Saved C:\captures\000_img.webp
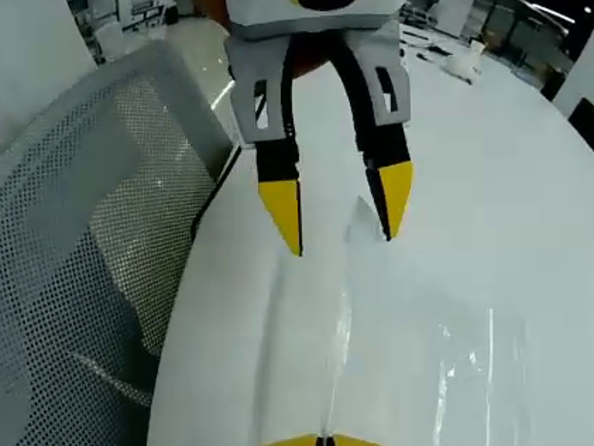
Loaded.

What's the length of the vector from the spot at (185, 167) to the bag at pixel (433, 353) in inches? Approximately 11.8 in.
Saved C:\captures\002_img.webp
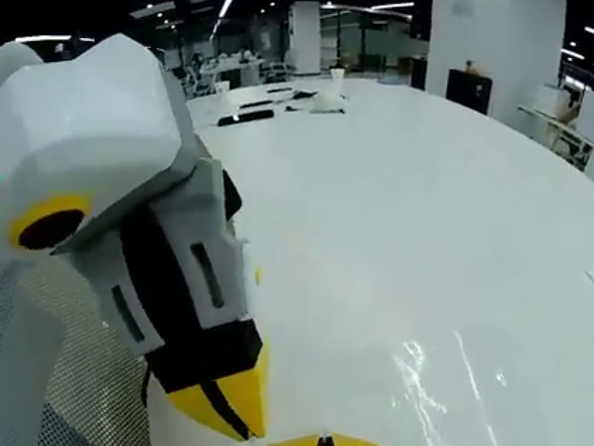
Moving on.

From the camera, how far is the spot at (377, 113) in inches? 33.8 in or so.
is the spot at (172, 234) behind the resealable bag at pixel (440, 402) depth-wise no
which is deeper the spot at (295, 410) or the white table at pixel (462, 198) The white table at pixel (462, 198) is further.
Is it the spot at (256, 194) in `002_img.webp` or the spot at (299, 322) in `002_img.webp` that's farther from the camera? Looks like the spot at (256, 194) in `002_img.webp`.
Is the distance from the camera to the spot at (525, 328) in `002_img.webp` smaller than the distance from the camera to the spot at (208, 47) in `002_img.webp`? yes
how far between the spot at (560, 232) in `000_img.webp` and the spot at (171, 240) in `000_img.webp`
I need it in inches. Somewhere around 21.1 in.
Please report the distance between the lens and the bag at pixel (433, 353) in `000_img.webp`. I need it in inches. Its depth is about 8.1 in.
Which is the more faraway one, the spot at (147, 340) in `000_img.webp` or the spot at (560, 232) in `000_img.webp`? The more distant is the spot at (560, 232) in `000_img.webp`.
